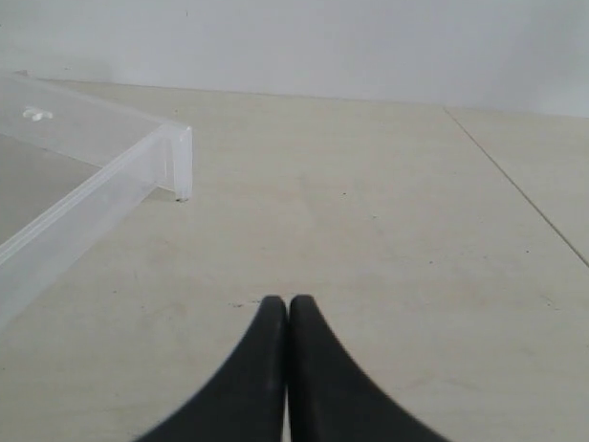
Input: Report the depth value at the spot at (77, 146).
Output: 46.4 centimeters
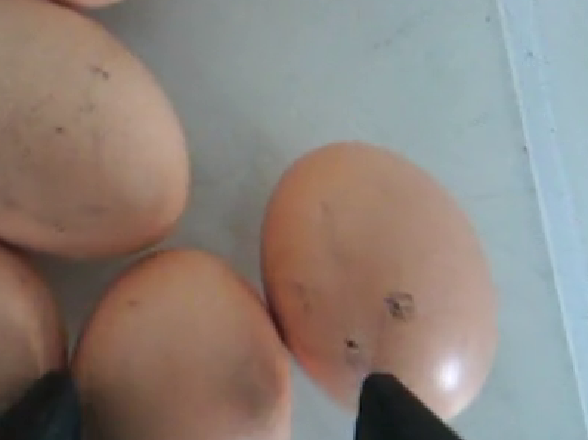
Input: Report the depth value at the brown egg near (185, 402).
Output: 12.3 centimeters
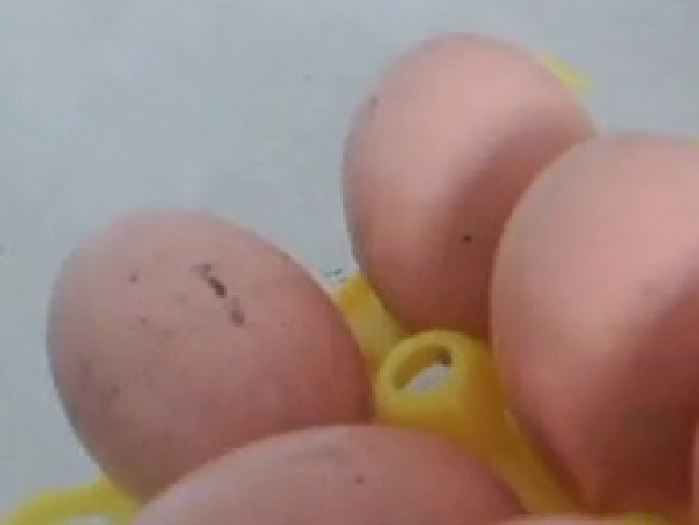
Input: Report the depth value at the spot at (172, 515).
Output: 15.1 centimeters
